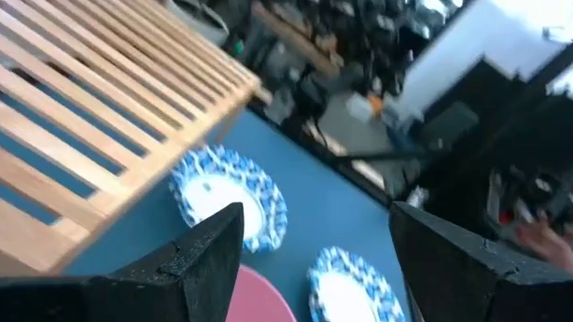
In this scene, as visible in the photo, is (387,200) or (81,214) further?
(387,200)

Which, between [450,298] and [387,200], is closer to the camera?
[450,298]

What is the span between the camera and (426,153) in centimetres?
89.2

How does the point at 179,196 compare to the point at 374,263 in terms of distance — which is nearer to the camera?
the point at 179,196

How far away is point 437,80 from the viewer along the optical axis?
12.734 ft

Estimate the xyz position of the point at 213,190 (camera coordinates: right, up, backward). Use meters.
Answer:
(-0.120, -0.049, -0.496)

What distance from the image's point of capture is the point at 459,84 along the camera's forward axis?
380.5cm

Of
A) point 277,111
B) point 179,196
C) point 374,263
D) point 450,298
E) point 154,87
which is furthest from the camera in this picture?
point 277,111

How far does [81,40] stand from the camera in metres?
0.28

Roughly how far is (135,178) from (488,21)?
4.48 m

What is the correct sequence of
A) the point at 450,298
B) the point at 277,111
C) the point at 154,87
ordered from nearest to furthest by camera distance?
the point at 450,298
the point at 154,87
the point at 277,111

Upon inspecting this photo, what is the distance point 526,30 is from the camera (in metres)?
3.46

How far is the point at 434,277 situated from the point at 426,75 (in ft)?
14.29

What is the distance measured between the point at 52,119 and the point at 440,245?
233mm

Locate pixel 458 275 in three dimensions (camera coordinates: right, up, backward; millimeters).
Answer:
(40, -27, -69)

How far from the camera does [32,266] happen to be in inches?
5.30

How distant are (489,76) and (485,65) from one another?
5.39 inches

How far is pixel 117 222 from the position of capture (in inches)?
14.41

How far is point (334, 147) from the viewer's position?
2.935ft

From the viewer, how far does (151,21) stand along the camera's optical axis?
0.40m

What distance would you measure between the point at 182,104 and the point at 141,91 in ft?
0.13

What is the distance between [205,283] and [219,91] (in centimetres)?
34.4

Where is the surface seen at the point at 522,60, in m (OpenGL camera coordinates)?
(2.818, 1.205, -3.549)
